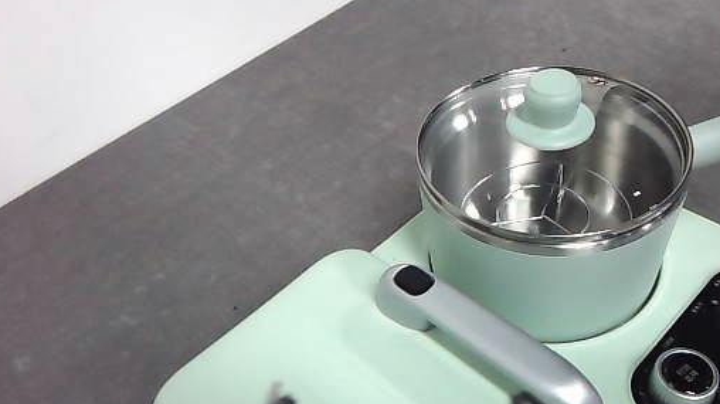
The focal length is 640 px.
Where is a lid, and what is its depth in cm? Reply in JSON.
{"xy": [549, 160], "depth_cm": 42.4}
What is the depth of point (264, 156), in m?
0.64
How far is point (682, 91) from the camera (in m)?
0.64
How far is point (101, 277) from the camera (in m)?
0.55
